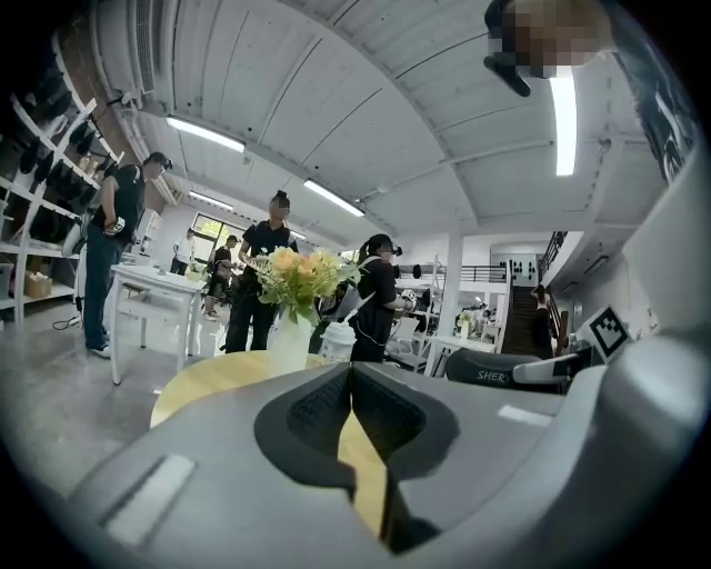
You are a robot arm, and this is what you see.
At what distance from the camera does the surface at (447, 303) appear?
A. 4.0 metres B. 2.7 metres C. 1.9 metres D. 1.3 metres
B.
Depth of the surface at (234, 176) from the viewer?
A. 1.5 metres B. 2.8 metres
B.
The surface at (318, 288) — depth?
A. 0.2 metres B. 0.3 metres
B.
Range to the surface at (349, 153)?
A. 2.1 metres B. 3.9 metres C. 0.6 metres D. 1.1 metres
A.
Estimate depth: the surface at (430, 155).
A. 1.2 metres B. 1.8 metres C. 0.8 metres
B.
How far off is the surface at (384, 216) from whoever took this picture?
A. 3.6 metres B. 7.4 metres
A.
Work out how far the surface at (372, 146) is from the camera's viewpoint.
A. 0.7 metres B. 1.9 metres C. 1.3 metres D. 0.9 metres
B.
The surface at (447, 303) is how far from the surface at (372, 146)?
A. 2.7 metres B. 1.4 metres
A.
